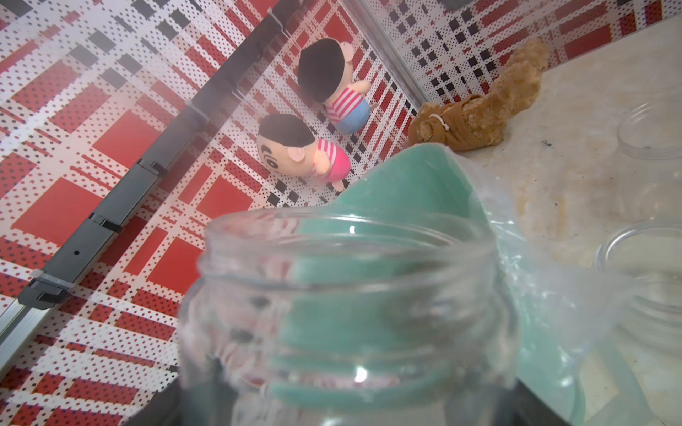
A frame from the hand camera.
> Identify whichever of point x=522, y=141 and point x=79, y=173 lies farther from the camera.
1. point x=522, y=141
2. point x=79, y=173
1. point x=522, y=141
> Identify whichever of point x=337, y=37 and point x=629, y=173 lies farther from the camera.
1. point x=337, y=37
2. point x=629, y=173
1. point x=337, y=37
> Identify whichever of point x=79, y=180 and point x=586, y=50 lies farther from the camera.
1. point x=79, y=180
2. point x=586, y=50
2. point x=586, y=50
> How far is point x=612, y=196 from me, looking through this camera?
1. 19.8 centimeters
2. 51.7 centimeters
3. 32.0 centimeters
3. 32.0 centimeters
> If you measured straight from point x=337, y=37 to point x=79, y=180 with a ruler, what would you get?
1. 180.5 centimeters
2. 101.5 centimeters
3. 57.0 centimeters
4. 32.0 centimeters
3. 57.0 centimeters
